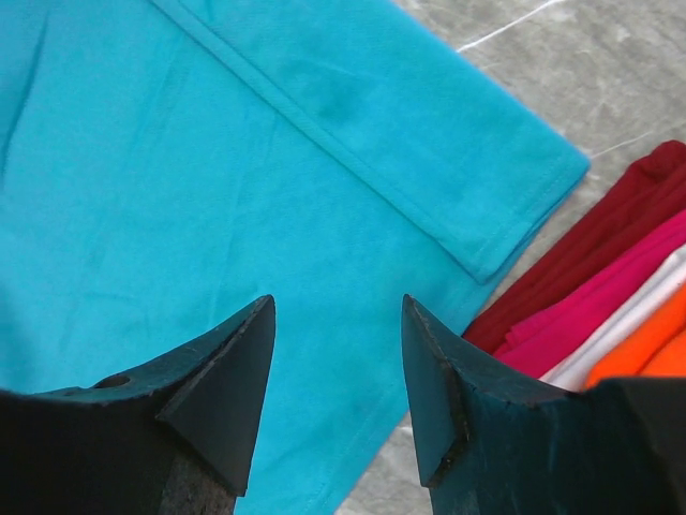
Question: If something struck the teal cloth @ (208, 156) on its left as seen in the photo, would the teal cloth @ (208, 156) move toward the edge or the middle of the frame?
Answer: The middle

Question: Would panning the wrist camera slightly left bring the red cloth @ (649, 193) nearer the image centre?
Answer: No

